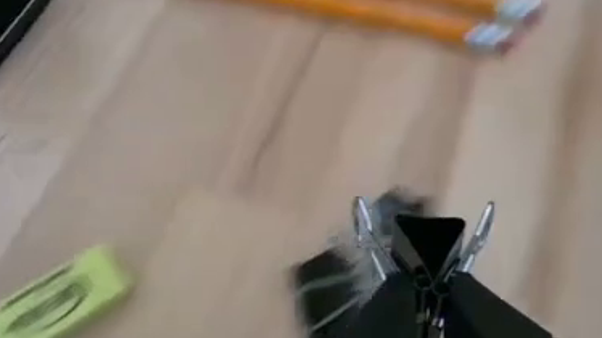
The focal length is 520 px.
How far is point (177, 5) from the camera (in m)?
0.224
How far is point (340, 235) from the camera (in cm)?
19.2
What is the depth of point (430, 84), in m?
0.223
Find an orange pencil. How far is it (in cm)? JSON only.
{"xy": [517, 8], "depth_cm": 24.1}
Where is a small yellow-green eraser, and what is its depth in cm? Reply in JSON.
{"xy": [15, 330], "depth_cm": 16.2}
